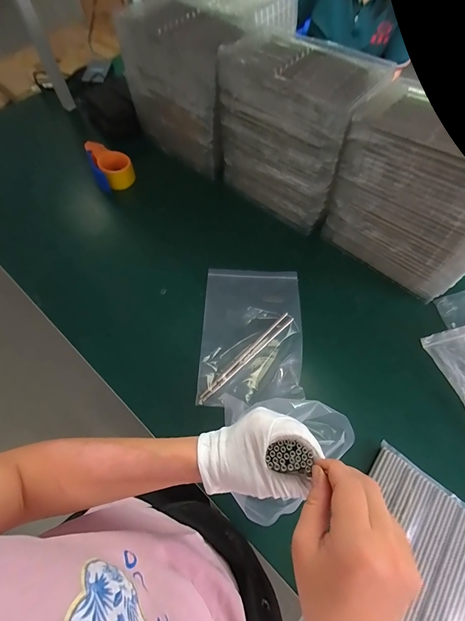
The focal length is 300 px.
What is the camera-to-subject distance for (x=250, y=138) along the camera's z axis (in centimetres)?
60.4

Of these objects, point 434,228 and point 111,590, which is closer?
point 111,590

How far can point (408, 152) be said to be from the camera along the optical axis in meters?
0.438

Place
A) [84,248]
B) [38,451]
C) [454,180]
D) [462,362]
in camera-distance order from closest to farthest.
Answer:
[38,451] → [454,180] → [462,362] → [84,248]

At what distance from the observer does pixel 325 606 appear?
18.6 cm

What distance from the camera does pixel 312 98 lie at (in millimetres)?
483

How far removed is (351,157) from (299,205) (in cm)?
15.7

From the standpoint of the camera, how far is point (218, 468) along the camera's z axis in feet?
0.922

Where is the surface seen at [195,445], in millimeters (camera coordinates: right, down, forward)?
(-39, 140, 307)

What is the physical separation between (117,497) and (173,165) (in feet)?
2.691

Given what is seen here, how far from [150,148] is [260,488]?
847 millimetres

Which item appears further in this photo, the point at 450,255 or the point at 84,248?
the point at 84,248

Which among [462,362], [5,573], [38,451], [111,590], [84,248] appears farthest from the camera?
[84,248]

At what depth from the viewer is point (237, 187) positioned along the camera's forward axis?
2.489 ft

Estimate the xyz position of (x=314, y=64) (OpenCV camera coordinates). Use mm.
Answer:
(144, -431, 518)

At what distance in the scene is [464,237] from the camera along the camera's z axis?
47.7 cm

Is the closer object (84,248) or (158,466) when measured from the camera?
(158,466)

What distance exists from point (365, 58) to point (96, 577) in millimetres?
759

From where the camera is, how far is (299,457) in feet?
0.888

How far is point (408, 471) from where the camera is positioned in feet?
1.554

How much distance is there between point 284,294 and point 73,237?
2.275 ft

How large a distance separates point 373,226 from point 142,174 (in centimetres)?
64.7

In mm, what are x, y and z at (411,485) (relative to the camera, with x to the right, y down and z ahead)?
(280, 273, 462)
